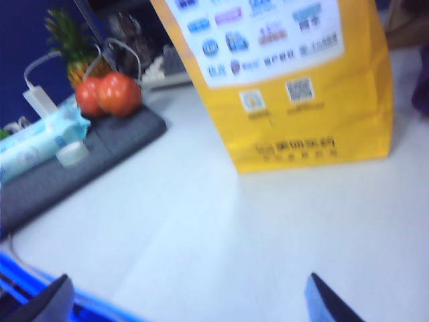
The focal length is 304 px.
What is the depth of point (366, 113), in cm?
25.7
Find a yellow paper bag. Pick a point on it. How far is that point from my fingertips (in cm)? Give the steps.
Where the fingertips would meet: pixel (189, 278), depth ≈ 9.6 cm
Yellow paper bag: pixel (302, 128), depth ≈ 27.7 cm
Ahead = object depth - fingertip depth = 27.7 - 9.6 = 18.1 cm
Right of the fingertips ≈ 8.5 cm
Down from the fingertips ≈ -6.6 cm
Total distance = √(ahead² + right² + down²) = √(18.1² + 8.5² + (-6.6)²) = 21.1 cm
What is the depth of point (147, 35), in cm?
73.0
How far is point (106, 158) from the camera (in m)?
0.474
